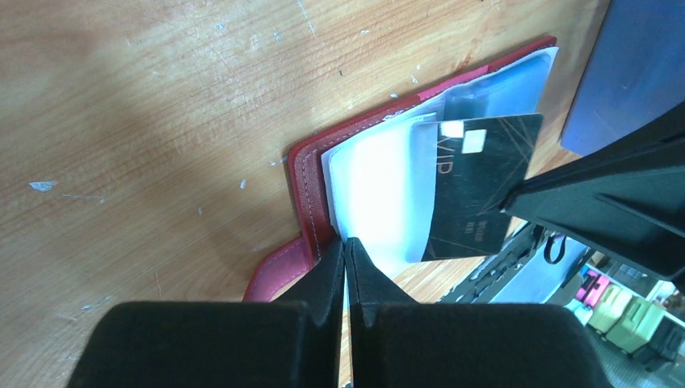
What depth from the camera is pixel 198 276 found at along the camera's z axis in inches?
4.56

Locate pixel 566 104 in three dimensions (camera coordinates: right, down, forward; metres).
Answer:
(0.157, -0.067, 0.250)

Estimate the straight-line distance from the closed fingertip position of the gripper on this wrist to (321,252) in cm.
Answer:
1.3

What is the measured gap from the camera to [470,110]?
154mm

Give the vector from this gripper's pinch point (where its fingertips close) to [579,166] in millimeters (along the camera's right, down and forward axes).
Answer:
(104, -33, 6)

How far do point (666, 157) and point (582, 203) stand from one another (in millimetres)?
33

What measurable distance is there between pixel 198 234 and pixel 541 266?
545mm

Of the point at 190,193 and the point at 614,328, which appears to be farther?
the point at 614,328

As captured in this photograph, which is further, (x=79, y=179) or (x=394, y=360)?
(x=79, y=179)

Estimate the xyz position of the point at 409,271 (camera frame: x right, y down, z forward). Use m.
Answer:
(0.039, 0.047, 0.224)

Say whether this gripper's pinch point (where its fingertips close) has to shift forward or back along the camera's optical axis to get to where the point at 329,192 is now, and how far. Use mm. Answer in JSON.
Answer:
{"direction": "back", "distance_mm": 20}

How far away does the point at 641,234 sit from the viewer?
15.8 centimetres

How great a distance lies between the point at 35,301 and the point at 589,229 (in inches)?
8.04

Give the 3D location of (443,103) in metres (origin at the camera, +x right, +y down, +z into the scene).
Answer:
(0.039, -0.039, 0.144)

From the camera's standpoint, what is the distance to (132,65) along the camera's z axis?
0.243ft

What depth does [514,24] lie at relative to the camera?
15.7 cm

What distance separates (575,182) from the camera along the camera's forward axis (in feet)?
0.488

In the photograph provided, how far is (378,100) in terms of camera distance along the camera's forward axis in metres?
0.127

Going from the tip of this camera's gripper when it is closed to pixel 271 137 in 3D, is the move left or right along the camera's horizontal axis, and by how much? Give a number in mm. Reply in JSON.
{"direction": "left", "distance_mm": 23}

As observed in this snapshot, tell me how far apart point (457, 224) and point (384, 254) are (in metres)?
0.039

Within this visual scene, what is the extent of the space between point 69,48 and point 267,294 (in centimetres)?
10.1

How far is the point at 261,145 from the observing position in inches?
4.15

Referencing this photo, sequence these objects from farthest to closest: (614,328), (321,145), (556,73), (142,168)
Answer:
1. (614,328)
2. (556,73)
3. (321,145)
4. (142,168)

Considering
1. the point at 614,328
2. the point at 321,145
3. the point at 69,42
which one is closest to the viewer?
the point at 69,42

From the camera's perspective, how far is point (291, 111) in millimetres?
106

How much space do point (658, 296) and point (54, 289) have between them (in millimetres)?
5100

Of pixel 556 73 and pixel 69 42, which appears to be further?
pixel 556 73
